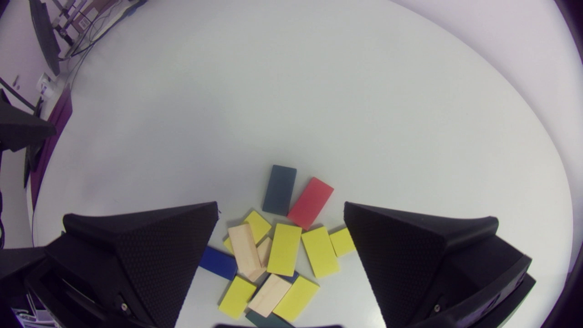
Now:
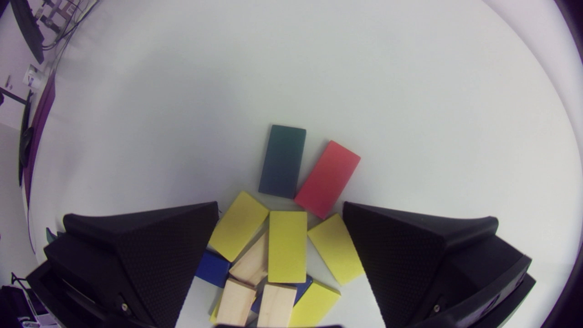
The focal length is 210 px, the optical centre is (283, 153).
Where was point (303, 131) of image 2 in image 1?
[295, 170]
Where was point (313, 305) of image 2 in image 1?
[299, 295]
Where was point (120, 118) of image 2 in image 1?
[149, 146]
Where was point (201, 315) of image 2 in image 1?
[210, 306]
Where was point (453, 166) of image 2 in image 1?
[409, 194]
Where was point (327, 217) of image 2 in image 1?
[310, 229]
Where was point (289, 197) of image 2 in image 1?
[283, 215]
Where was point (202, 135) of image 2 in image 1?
[222, 168]
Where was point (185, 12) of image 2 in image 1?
[205, 61]
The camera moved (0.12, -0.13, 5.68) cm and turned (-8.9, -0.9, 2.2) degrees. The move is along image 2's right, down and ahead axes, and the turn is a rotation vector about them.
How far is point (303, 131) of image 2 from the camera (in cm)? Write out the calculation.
Same point in image 1: (295, 170)
Lens distortion: small
With the camera's turn undone = (295, 170) rotated by (8.9, 0.9, -2.2) degrees = (298, 137)
Shift in y = 137 - 131 = 6 px, too small to triangulate
Depth by eye ≈ 12.4 cm
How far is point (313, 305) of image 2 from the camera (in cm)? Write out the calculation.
Same point in image 1: (299, 295)
Lens distortion: too large to triangulate
Depth by eye ≈ 10.2 cm
